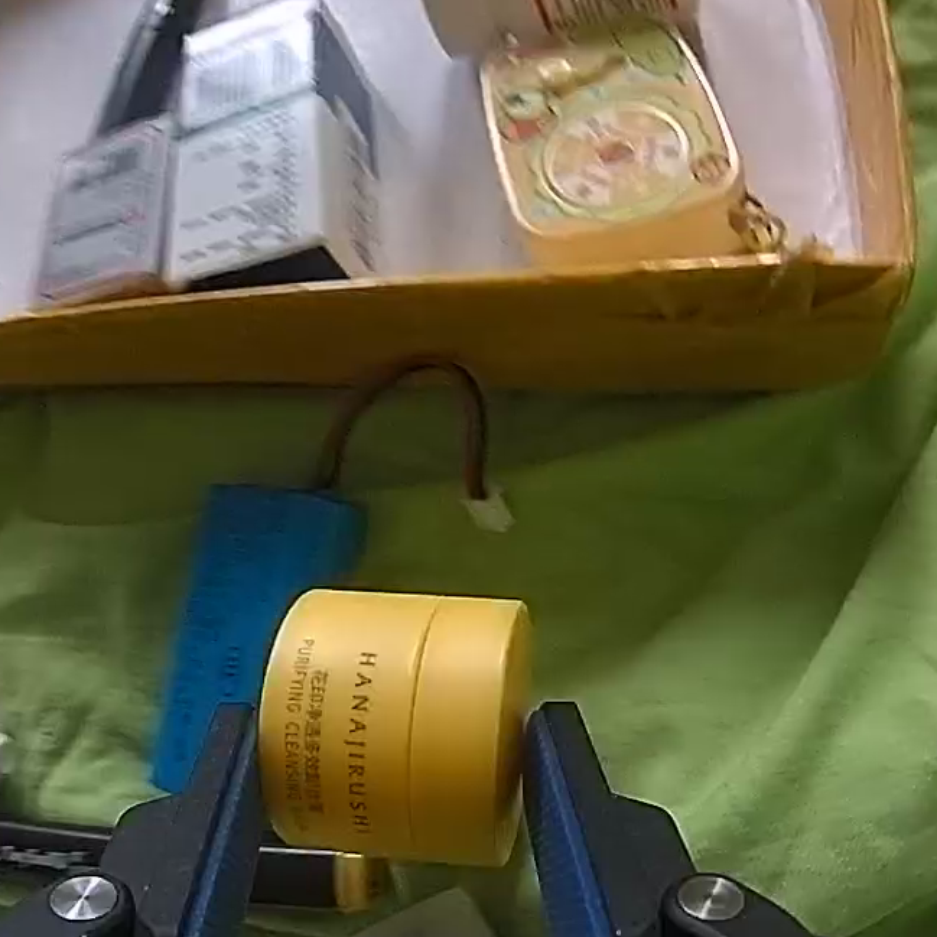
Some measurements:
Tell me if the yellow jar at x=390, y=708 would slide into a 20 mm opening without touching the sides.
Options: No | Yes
No
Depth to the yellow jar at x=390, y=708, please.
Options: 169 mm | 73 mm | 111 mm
111 mm
